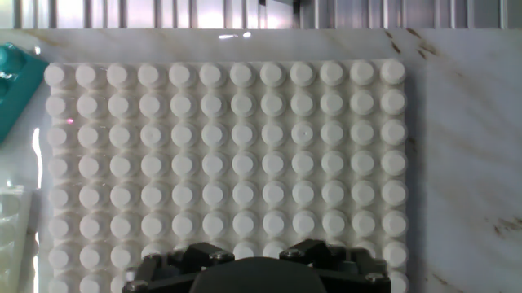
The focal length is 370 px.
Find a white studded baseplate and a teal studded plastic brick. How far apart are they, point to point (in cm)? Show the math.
White studded baseplate: at (240, 155), depth: about 38.8 cm
Teal studded plastic brick: at (22, 68), depth: about 38.0 cm
Gap in the image plane: about 24.1 cm
Depth gap = 38.8 - 38.0 = 0.8 cm
Straight-line distance = sqrt(gap in the image plane^2 + depth gap^2) = sqrt(24.1^2 + 0.8^2) = 24.1 cm
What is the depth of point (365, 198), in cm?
38.9
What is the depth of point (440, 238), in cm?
43.3
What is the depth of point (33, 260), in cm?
42.1
